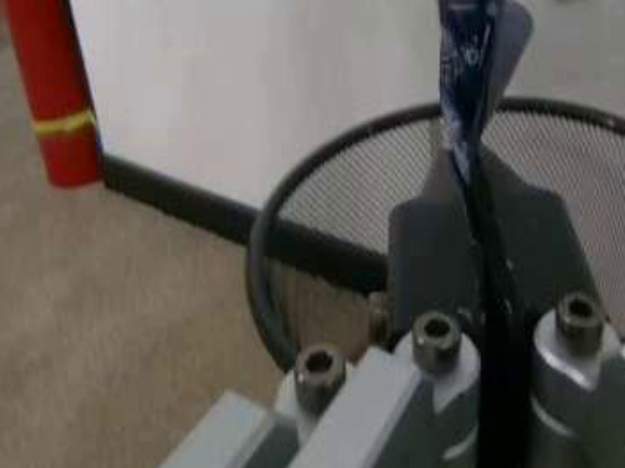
Prompt: For this image, determine the depth of point 271,13. [cm] A rough figure will do. Answer in JSON.
Response: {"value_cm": 64}

Prompt: depth of point 130,70
[cm] A rough figure will do. Answer in JSON.
Response: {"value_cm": 85}

Prompt: How far does the camera sit from point 81,50 (cm)? A rough figure will do. Answer in JSON.
Response: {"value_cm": 95}

Prompt: Please tell me the depth of point 95,239 as seen from the camera. [cm] A rough figure will do. Answer in JSON.
Response: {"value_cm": 90}

Prompt: I want the one farther from the camera, point 146,95 or point 390,45. Answer in JSON.
Response: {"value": "point 146,95"}

Prompt: Please report the distance between the lens and point 212,166. [cm] A rough figure will do. Answer in JSON.
Response: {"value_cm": 80}

Prompt: Next, the distance between point 212,166 and point 130,70. [cm] A rough figure will do. Answer in JSON.
Response: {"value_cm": 17}

